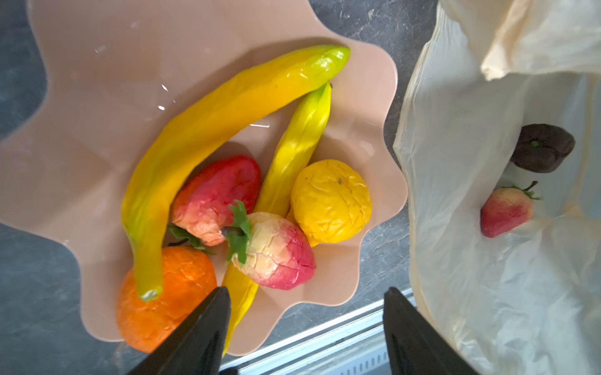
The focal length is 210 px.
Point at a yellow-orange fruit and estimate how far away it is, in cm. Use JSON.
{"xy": [330, 199], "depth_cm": 14.5}
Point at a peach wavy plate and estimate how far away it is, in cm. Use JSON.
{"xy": [97, 81], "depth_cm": 11.8}
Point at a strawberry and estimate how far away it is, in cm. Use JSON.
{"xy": [505, 212], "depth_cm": 28.2}
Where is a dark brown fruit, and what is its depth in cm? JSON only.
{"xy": [541, 147], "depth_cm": 27.6}
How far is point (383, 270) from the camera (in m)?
0.29
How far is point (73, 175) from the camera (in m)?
0.12
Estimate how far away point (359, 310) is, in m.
0.30
